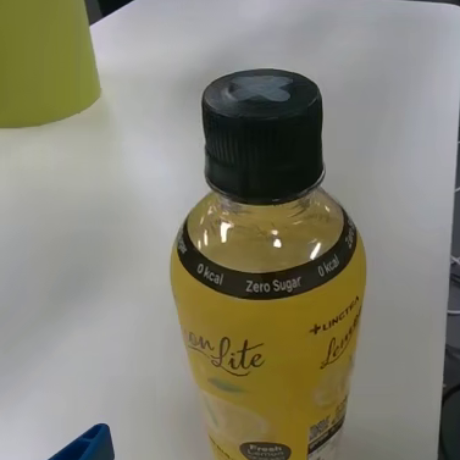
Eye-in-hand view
How wide does the cap at pixel (261, 132) measure?
(a) 0.044 m (b) 0.028 m (c) 0.107 m (d) 0.069 m
(b)

What's the range from the camera to the cap at pixel (261, 132)?
(a) 0.198 m (b) 0.059 m (c) 0.108 m (d) 0.360 m
(c)

